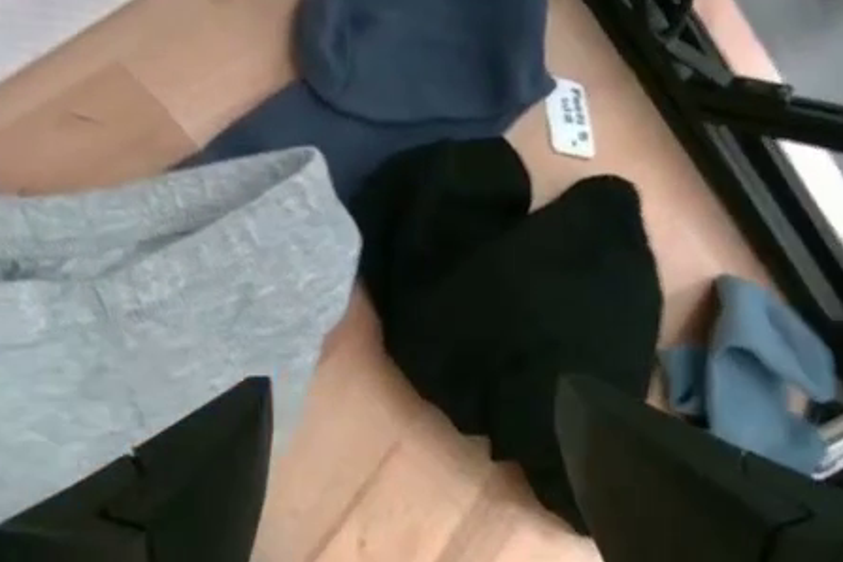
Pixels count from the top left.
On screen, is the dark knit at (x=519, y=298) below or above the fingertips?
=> Above.
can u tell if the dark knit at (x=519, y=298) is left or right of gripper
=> Right.
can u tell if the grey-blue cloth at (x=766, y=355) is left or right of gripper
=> Right.
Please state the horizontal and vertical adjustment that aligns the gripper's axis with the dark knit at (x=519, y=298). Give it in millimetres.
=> Right by 58 millimetres / down by 35 millimetres.
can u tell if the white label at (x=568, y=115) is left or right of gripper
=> Right.
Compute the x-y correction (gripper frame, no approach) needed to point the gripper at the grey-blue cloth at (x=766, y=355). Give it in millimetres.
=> Right by 220 millimetres / down by 95 millimetres.
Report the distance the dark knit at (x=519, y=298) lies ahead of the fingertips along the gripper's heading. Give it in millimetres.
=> 142 millimetres.
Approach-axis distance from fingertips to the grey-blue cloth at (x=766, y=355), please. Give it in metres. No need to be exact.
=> 0.21 metres.
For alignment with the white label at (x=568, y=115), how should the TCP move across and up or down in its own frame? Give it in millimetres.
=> Right by 117 millimetres / up by 29 millimetres.
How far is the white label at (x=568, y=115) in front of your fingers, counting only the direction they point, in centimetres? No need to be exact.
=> 28 centimetres.
